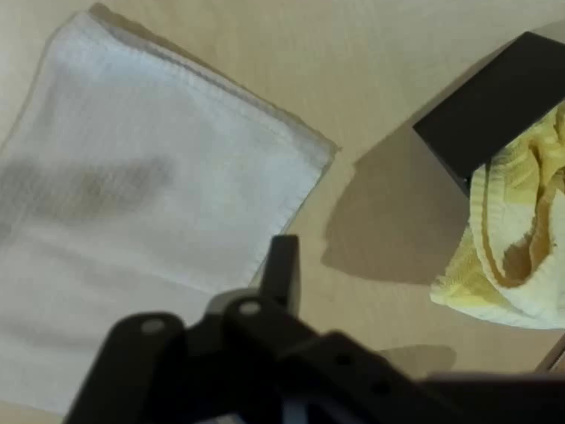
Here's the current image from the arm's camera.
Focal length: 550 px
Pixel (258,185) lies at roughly 18 in from the camera.
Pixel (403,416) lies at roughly 3 in from the camera.
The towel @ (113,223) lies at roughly 18 in from the camera.
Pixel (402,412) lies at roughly 3 in from the camera.
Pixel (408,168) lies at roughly 18 in from the camera.
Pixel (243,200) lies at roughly 18 in from the camera.
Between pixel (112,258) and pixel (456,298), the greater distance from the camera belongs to pixel (112,258).
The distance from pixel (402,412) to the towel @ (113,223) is 16 in.
